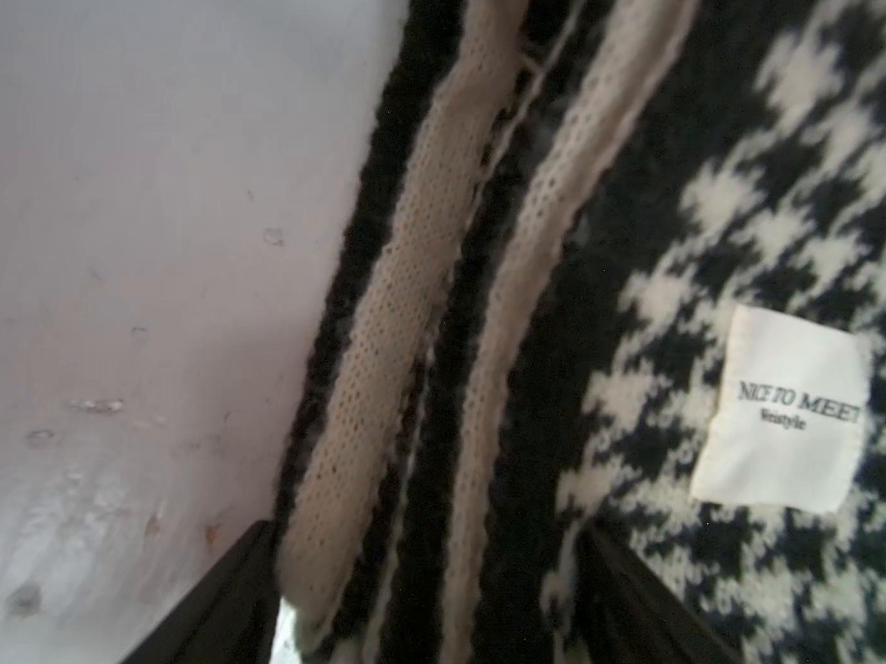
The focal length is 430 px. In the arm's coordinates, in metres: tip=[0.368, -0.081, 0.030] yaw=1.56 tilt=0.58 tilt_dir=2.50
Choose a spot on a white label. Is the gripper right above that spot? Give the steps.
White label: pixel (779, 406)
Spot straight below the gripper: (426, 547)
Error right in the picture ≈ 0.074 m
Error up in the picture ≈ 0.029 m
Picture right, in the arm's axes = (cos(yaw), sin(yaw)) = (cos(1.56), sin(1.56)) = (0.011, 1.000)
Picture up, in the arm's axes = (-sin(yaw), cos(yaw)) = (-1.000, 0.011)
Move = error right × picture right + error up × picture up = 0.074 × (0.011, 1.000) + 0.029 × (-1.000, 0.011) = (-0.028, 0.074) m
Goal = tip + move = (0.368, -0.081) + (-0.028, 0.074) = (0.340, -0.007) m
Length of the move = √((-0.028)² + 0.074²) = 0.079 m
Lined up (within 0.02 m)? 0.079 ≥ 0.02, so no
